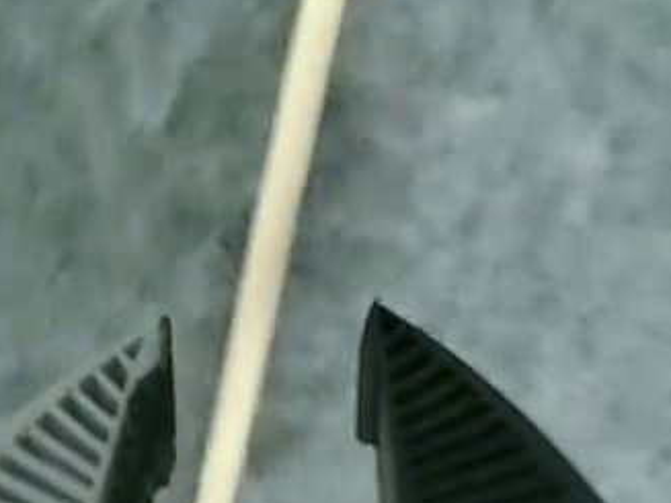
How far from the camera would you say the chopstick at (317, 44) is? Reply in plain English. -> It's about 0.117 m away.
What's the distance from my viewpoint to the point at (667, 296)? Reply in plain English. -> It's 0.133 m away.
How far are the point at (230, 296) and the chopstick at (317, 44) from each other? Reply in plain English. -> Looks like 0.039 m.
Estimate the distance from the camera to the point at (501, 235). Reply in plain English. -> Maybe 0.129 m.
